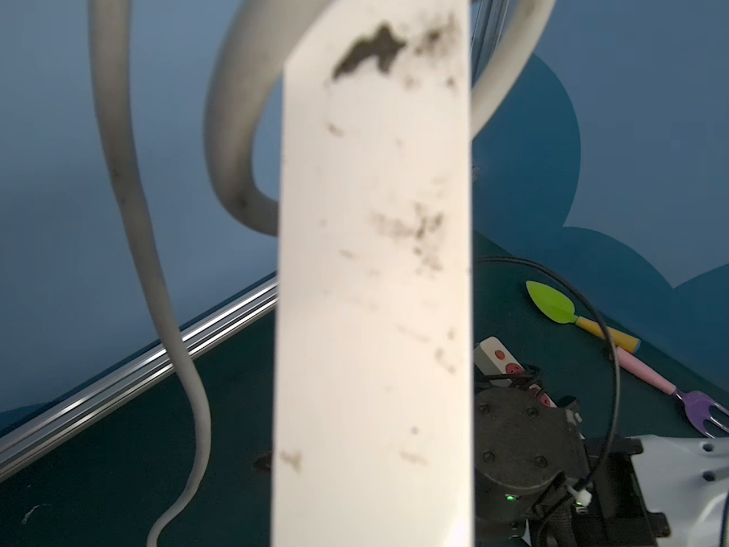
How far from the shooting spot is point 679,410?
1.909 feet

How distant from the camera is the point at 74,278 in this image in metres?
0.42

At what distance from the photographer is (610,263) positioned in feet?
2.28

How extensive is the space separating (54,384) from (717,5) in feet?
2.99

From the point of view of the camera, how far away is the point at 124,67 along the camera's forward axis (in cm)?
8.0

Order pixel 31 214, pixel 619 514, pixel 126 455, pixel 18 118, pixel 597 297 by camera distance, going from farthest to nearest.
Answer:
pixel 597 297 > pixel 126 455 > pixel 31 214 > pixel 18 118 > pixel 619 514

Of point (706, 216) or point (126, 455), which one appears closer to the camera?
point (126, 455)

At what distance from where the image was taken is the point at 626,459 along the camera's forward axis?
0.735 feet

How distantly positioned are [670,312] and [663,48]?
0.39 m

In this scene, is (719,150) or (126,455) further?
(719,150)

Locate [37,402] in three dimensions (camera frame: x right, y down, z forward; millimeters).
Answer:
(-390, 144, 454)

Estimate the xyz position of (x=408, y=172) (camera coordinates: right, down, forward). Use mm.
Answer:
(6, -12, 53)

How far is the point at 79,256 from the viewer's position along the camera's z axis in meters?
0.42

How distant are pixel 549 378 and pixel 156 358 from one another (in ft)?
1.90

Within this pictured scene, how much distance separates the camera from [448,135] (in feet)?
0.17

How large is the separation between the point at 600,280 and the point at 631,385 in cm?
19.6

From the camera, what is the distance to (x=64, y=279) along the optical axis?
0.41 metres

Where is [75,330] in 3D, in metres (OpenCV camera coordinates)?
(-0.337, 0.064, 0.451)

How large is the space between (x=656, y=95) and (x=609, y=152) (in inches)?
3.60

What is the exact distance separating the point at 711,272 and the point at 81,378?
2.998ft

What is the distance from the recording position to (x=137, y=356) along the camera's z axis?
522mm

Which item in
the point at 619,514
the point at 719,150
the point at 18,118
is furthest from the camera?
the point at 719,150

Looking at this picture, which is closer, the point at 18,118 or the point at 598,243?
the point at 18,118
